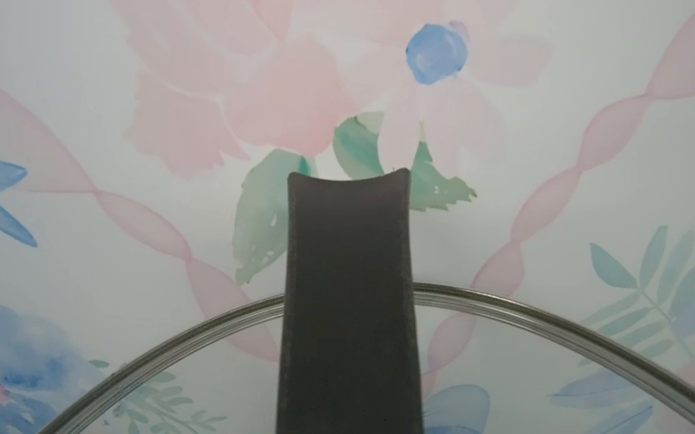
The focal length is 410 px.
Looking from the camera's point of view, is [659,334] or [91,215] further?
[659,334]

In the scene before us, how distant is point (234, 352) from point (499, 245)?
0.201 meters

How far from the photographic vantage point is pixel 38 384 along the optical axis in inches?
12.07

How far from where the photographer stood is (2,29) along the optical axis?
0.701 feet

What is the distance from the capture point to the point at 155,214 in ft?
0.833

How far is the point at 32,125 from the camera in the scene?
0.762 ft

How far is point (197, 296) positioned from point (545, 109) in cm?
24.5

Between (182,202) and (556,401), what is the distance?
318mm

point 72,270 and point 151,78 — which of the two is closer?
point 151,78

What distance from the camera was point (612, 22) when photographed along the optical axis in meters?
0.211

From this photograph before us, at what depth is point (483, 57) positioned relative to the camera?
21.8 cm

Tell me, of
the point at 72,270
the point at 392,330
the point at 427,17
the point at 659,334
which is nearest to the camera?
the point at 392,330

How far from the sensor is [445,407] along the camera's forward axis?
0.321 metres

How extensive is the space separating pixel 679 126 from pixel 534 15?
4.31 inches

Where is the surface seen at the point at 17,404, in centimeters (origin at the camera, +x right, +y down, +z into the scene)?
(-25.4, 13.6, 31.4)

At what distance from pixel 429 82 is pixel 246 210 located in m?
0.129

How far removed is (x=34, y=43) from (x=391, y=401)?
9.63 inches

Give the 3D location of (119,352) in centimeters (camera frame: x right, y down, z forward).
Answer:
(-16.6, 9.3, 29.6)

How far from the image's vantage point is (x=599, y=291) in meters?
0.278

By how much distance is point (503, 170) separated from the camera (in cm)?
24.3

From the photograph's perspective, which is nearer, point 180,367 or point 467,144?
point 467,144

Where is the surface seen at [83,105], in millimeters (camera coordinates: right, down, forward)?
(-143, -56, 228)

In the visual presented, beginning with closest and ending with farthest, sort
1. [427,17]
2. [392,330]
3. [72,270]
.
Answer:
[392,330] < [427,17] < [72,270]
